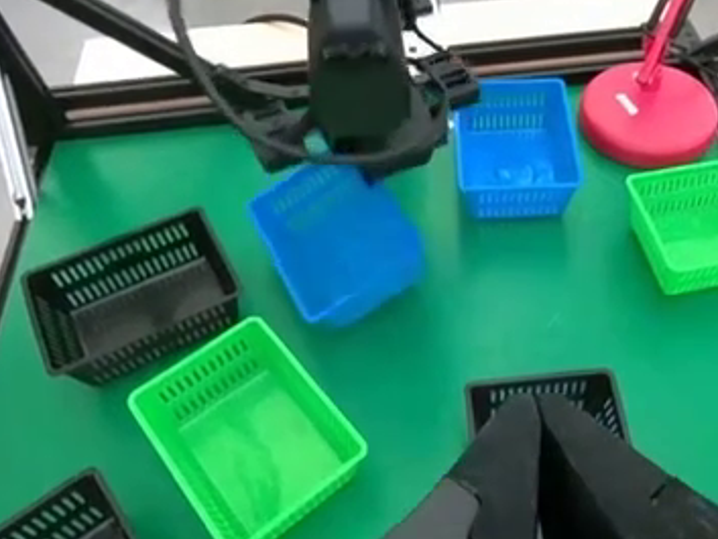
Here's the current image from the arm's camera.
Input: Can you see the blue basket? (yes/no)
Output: Yes.
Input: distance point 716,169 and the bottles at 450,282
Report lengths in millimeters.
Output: Bottles not visible.
